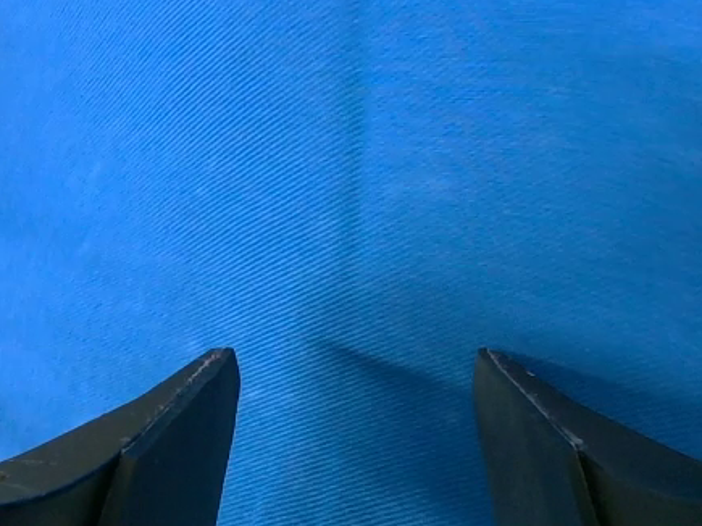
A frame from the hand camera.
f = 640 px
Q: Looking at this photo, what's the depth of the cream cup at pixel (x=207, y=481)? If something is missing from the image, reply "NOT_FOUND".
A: NOT_FOUND
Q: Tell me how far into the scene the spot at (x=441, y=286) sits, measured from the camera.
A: 15.1 centimeters
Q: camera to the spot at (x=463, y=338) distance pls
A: 15.0 centimeters
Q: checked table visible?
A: no
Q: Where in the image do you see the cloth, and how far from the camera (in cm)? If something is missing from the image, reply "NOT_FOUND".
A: (x=359, y=84), 15.5 centimeters
